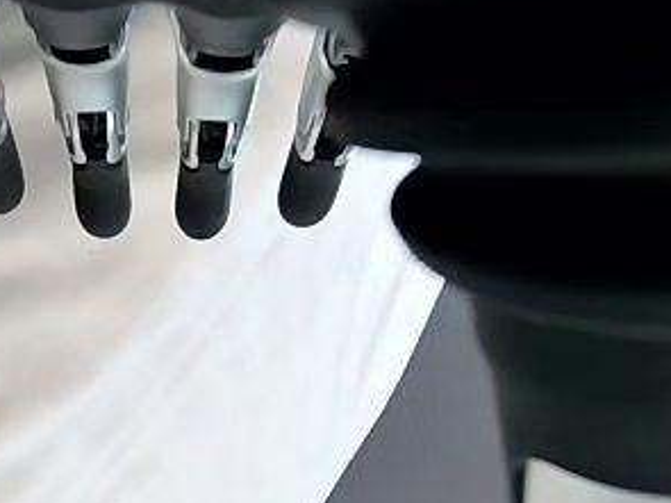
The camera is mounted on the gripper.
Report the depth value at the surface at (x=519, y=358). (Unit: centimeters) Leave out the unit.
7.8
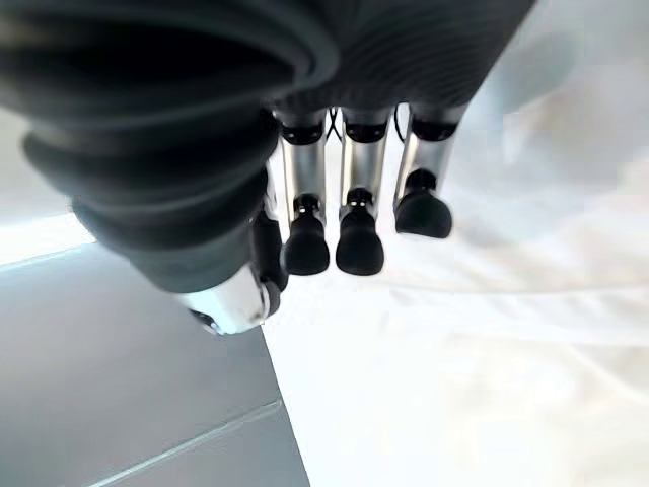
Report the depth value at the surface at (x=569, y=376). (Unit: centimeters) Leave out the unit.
18.3
